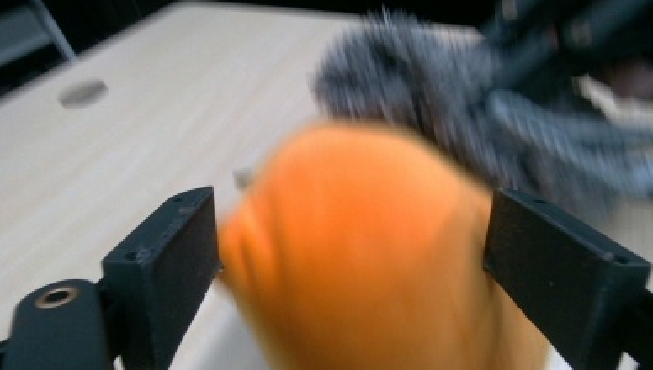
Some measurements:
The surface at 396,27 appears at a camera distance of one hundred twenty-one millimetres.
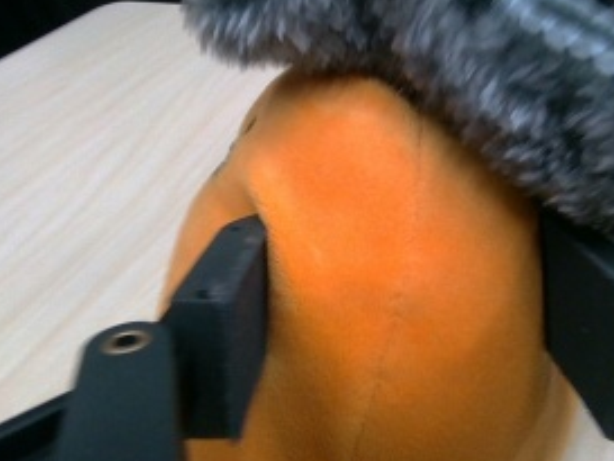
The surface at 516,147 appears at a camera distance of eighty-seven millimetres.
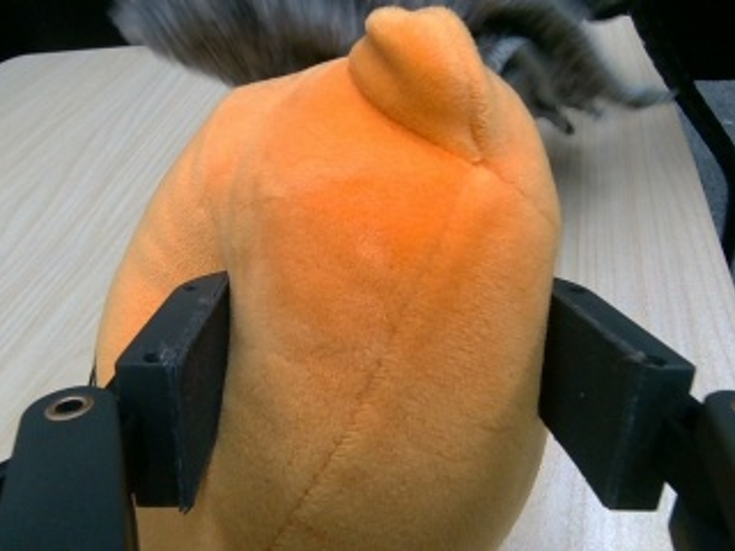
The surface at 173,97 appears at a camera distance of three hundred seventy-four millimetres.
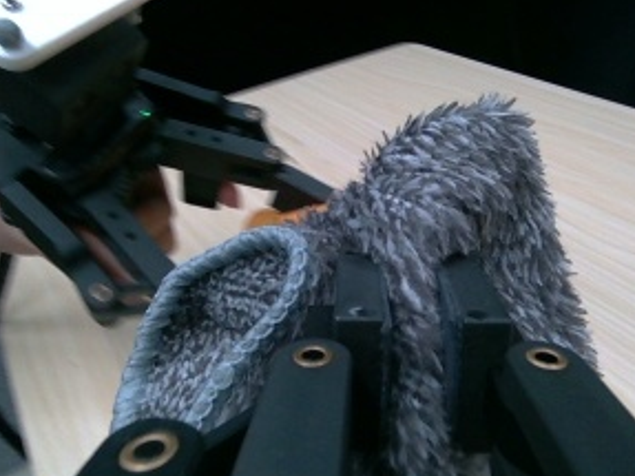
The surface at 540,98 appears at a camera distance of five hundred thirty-eight millimetres.
